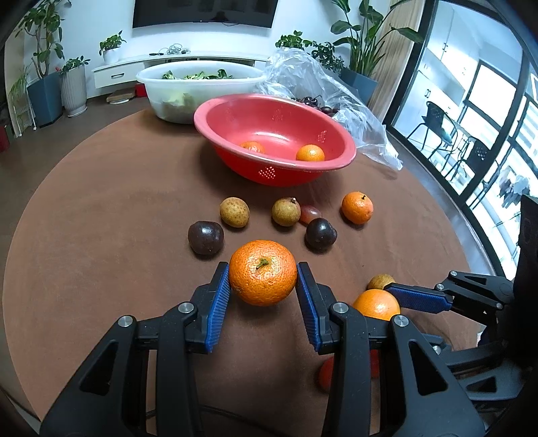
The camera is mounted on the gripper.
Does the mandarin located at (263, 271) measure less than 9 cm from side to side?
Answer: Yes
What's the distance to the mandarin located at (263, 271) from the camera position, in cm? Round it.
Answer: 10 cm
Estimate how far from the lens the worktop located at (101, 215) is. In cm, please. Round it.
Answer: 16 cm
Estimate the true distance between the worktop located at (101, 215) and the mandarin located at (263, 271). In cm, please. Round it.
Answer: 17 cm
